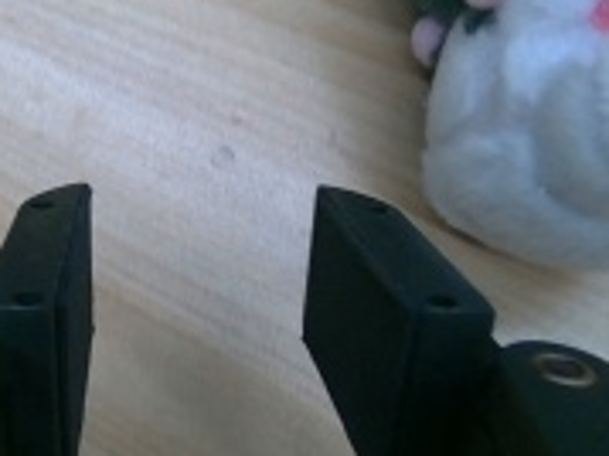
Prompt: Of the spot at pixel column 79, row 219 and the spot at pixel column 52, row 42, which sits deeper in the scene?
Response: The spot at pixel column 52, row 42.

Prompt: Distance of the spot at pixel column 233, row 444 relative to the spot at pixel column 56, row 382?
Response: 6.5 cm.

Prompt: How much distance separates the camera from the spot at pixel column 267, row 86?
Response: 15.7 cm.

Prompt: Is the spot at pixel column 56, row 382 nearer the camera than the spot at pixel column 127, row 253, or is it the reverse?
Response: The spot at pixel column 56, row 382.

